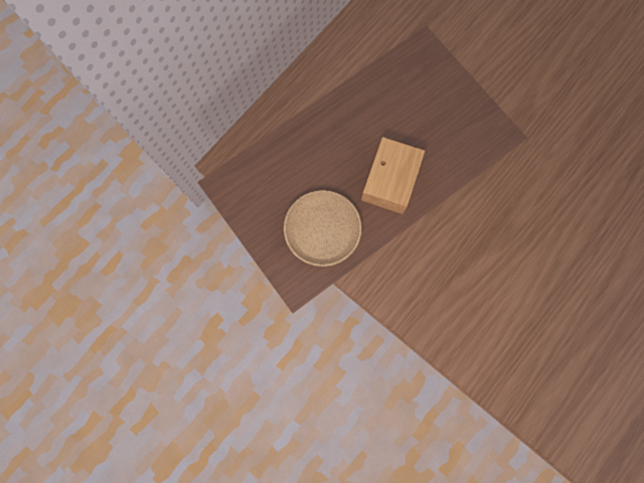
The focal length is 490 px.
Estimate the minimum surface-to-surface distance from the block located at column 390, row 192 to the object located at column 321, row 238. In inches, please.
0.8 inches.
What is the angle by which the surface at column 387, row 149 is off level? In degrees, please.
0 degrees.
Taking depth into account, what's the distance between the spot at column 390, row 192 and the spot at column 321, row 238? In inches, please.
4.8 inches.
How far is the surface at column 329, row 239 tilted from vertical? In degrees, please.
90 degrees.
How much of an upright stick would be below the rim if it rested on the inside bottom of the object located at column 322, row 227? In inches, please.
0.8 inches.
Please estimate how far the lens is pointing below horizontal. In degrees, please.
78 degrees.
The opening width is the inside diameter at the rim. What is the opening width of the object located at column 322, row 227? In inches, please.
4.2 inches.
